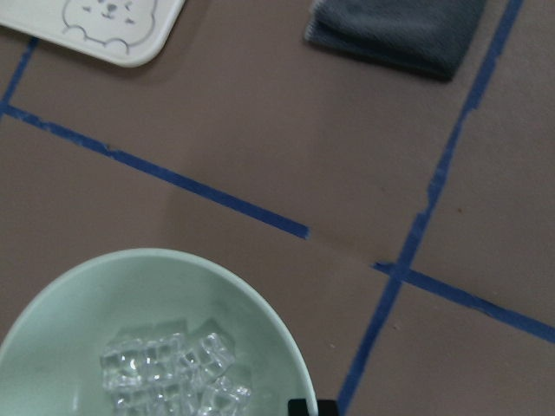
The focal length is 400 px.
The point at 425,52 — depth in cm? 29.3 cm
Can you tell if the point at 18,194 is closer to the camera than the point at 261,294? nope
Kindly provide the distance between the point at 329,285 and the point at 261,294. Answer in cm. 5.3 cm
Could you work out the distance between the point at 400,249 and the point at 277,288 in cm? 9.6 cm
